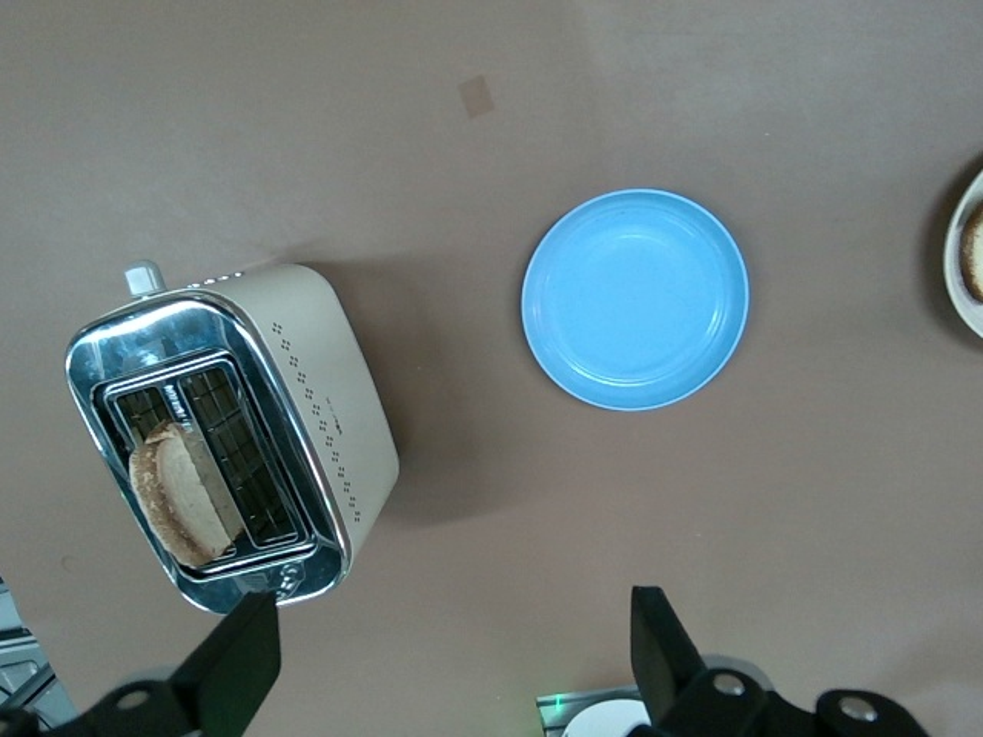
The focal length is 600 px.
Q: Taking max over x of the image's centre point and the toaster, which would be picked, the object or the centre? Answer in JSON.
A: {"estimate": "the centre"}
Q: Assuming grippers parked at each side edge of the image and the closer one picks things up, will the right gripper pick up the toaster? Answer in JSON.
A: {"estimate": "no"}
